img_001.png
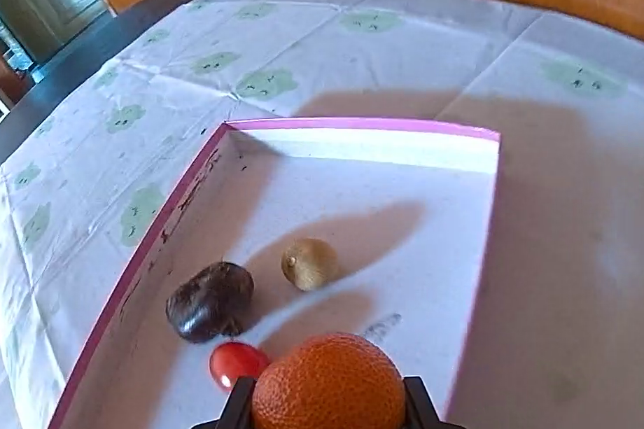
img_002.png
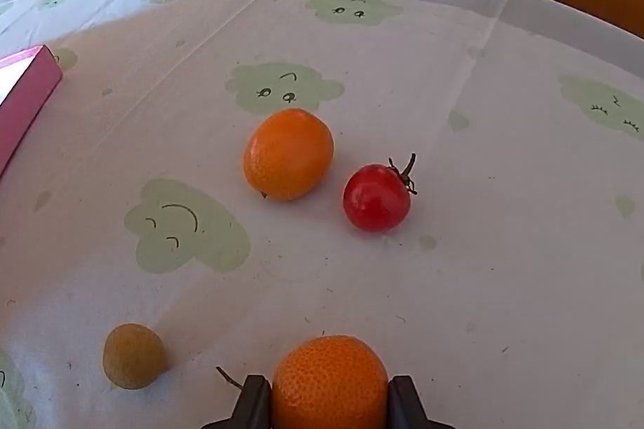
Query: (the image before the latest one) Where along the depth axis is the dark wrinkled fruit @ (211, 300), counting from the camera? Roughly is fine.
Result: Around 20cm.
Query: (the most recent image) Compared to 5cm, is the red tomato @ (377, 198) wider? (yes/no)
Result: no
